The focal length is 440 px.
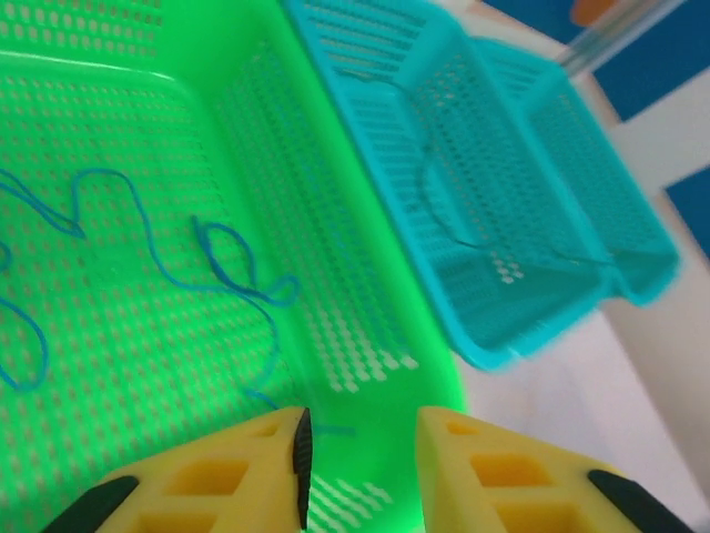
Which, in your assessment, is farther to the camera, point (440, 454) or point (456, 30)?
point (456, 30)

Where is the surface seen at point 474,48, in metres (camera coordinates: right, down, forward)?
(0.129, -0.236, 0.471)

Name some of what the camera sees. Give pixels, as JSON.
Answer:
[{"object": "thin blue cable", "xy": [213, 259]}]

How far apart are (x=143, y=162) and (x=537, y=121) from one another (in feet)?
1.96

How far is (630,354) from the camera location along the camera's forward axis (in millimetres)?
659

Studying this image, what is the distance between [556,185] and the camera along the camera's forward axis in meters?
0.44

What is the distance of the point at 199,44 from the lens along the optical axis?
0.32 m

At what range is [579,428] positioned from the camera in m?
0.47

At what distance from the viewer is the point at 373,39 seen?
1.457 feet

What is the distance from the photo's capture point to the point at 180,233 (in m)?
0.29

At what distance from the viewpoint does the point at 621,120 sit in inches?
25.23

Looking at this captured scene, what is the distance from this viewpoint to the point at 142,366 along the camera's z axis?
9.45 inches

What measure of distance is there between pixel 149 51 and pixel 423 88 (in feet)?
1.00

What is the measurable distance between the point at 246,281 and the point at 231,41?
0.17 meters

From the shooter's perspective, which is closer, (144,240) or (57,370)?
(57,370)

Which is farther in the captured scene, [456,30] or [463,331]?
[456,30]

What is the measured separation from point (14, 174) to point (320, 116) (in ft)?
0.59

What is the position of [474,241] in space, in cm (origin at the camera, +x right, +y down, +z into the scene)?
(13.1, -2.7, 48.1)
